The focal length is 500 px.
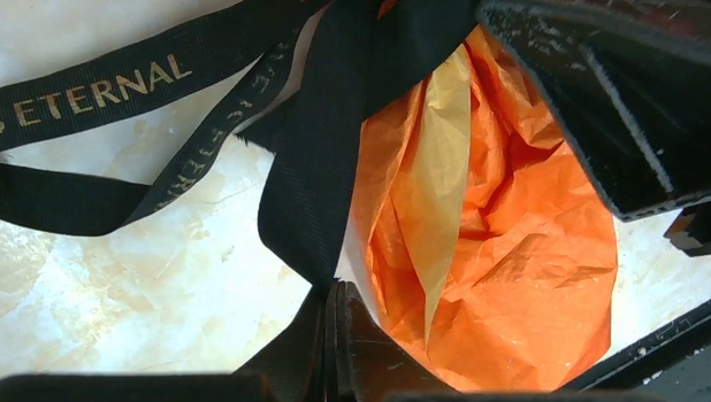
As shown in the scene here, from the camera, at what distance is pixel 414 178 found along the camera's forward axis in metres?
0.193

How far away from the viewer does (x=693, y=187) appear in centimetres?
12.5

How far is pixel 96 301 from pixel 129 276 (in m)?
0.019

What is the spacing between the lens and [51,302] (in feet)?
0.692

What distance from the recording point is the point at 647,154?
0.132 m

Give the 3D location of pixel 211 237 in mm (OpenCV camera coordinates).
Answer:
(-67, 17, 226)

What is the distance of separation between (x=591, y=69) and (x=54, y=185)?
0.639ft

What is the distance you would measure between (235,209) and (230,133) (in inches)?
1.38

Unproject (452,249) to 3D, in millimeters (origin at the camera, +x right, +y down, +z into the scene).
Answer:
(37, 19, 192)

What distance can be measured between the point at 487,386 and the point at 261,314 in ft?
0.743

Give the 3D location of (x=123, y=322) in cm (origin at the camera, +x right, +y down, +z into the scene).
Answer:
(-10.9, 5.7, 22.4)

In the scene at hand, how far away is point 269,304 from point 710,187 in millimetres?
188

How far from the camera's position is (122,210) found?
202 millimetres

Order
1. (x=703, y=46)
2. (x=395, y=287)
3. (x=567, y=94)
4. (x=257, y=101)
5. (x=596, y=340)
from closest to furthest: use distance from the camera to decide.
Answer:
(x=703, y=46) → (x=567, y=94) → (x=257, y=101) → (x=395, y=287) → (x=596, y=340)

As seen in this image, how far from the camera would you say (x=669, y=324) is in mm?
362

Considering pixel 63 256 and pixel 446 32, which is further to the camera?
pixel 63 256

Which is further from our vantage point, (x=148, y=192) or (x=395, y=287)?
(x=395, y=287)

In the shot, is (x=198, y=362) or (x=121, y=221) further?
(x=198, y=362)

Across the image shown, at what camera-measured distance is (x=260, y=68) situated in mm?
186

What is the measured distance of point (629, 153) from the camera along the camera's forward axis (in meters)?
0.150

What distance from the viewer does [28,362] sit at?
0.215m

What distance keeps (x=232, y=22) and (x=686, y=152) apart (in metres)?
0.147

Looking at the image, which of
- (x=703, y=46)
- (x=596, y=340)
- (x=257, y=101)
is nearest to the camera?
(x=703, y=46)
